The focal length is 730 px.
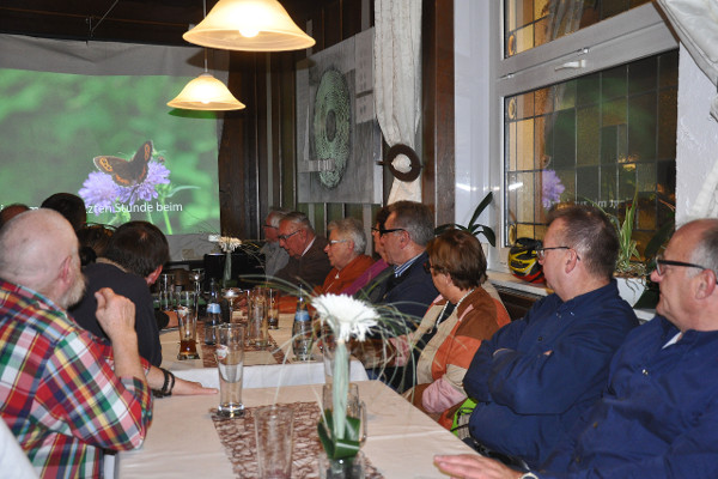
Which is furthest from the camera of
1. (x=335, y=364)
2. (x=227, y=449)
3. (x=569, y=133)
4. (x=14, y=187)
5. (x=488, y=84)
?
(x=14, y=187)

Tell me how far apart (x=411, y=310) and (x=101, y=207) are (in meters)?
4.73

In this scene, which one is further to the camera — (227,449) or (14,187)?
(14,187)

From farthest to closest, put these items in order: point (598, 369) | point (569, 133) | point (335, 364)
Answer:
1. point (569, 133)
2. point (598, 369)
3. point (335, 364)

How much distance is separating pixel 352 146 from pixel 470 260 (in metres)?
2.77

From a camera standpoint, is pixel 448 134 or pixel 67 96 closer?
pixel 448 134

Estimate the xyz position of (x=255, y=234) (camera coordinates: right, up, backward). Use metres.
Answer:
(-1.12, 0.06, -7.83)

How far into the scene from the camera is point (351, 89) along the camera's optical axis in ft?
17.9

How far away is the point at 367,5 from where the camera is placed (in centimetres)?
516

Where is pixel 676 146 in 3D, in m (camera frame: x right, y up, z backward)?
(1.19, 0.35, -2.72)

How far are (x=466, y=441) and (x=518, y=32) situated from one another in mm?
2500

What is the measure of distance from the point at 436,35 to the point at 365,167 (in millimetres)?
1281

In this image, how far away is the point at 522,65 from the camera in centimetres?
400

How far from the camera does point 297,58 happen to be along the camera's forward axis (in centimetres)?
670

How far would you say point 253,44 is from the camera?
2980mm

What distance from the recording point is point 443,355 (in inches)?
113

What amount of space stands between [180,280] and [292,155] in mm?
2649

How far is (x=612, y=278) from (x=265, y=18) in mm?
1556

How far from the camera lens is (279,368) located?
2561 millimetres

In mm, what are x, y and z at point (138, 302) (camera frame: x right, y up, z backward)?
(-790, -225, -2596)

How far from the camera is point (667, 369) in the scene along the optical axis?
1.76m

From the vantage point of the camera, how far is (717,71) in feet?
7.27

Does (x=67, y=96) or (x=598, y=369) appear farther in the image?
(x=67, y=96)
